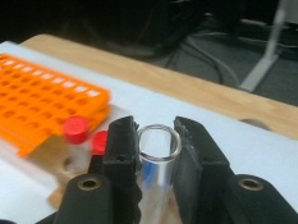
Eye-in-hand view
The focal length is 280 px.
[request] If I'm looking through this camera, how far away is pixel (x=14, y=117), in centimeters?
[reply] 33.7 cm
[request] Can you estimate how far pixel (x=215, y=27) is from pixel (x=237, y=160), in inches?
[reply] 75.0 in
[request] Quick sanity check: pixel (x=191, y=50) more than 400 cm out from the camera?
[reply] no
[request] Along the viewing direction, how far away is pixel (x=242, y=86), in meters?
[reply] 1.499 m
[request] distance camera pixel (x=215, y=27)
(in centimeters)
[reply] 208.8 cm
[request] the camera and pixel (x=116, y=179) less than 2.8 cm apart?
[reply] no
